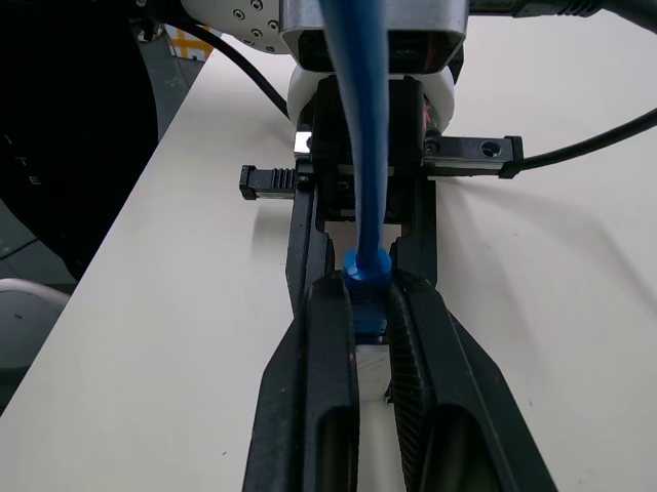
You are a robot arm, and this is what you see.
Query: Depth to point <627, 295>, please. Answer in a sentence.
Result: Point <627, 295> sits 7.0 inches from the camera.
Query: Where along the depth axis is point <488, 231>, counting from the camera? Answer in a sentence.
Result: Along the camera's viewing axis, point <488, 231> is 7.7 inches out.
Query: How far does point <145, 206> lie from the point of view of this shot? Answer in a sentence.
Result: Measured from the camera, point <145, 206> is 8.2 inches away.
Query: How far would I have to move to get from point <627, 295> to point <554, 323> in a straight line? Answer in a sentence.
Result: The vector from point <627, 295> to point <554, 323> has a length of 1.6 inches.
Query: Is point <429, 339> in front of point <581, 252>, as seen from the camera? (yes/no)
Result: Yes.
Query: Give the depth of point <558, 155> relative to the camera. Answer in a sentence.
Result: Judging by eye, point <558, 155> is 6.3 inches from the camera.
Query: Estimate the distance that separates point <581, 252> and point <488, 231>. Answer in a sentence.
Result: The direct distance between point <581, 252> and point <488, 231> works out to 1.8 inches.
